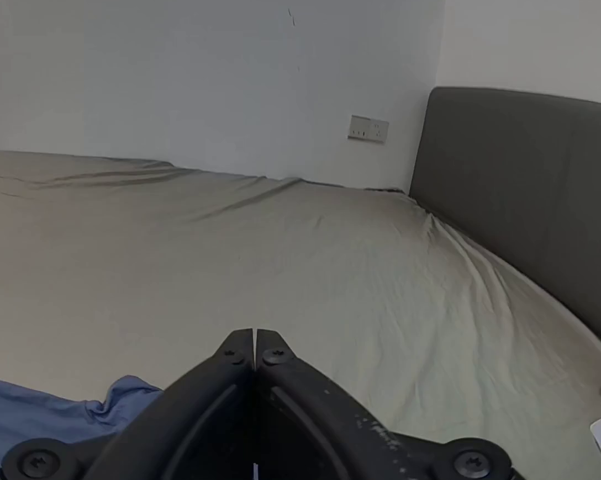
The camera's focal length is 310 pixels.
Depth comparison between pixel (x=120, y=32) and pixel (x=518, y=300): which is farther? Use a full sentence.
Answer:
As for pixel (x=120, y=32) and pixel (x=518, y=300), the farther away is pixel (x=120, y=32).
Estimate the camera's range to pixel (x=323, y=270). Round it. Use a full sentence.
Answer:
The camera sees pixel (x=323, y=270) at a depth of 65 centimeters.
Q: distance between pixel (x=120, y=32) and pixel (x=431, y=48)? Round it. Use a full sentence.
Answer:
Pixel (x=120, y=32) and pixel (x=431, y=48) are 131 centimeters apart.
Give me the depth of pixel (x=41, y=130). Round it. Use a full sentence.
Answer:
Seen from the camera, pixel (x=41, y=130) lies at a depth of 94 centimeters.
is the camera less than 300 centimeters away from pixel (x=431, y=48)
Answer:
yes
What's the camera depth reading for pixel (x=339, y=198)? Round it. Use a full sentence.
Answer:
The camera sees pixel (x=339, y=198) at a depth of 114 centimeters.
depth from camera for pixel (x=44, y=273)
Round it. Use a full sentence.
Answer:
From where the picture was taken, pixel (x=44, y=273) is about 42 centimeters away.
